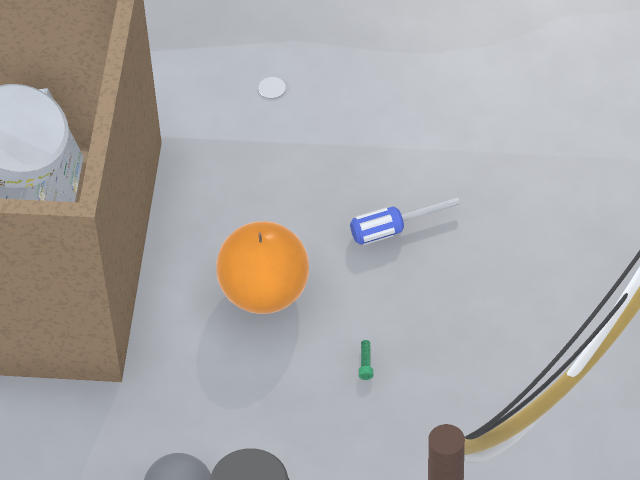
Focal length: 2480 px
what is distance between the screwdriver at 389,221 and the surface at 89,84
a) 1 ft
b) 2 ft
a)
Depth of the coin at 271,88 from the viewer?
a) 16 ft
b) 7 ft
b)
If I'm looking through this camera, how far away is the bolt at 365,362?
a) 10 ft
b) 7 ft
b)
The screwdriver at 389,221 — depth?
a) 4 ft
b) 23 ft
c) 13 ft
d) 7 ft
d)
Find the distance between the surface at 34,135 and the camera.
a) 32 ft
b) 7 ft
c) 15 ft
b)
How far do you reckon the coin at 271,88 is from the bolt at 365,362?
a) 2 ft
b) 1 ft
b)
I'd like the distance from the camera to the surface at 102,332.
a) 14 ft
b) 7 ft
b)
